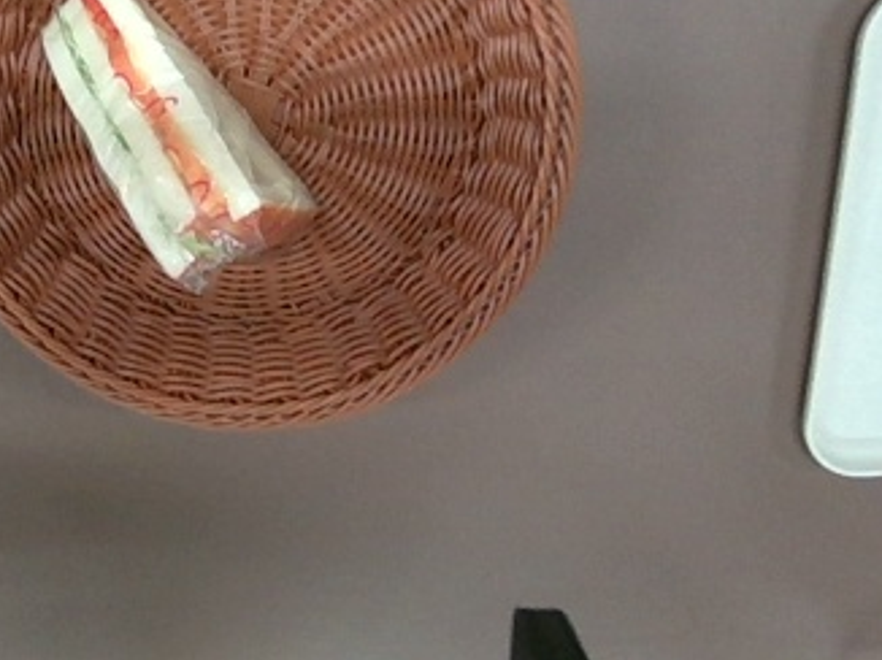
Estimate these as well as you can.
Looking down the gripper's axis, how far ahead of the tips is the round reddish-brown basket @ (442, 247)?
35.6 centimetres
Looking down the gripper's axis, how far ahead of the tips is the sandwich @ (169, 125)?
27.0 centimetres
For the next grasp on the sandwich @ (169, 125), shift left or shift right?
left
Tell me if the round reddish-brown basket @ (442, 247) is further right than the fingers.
yes
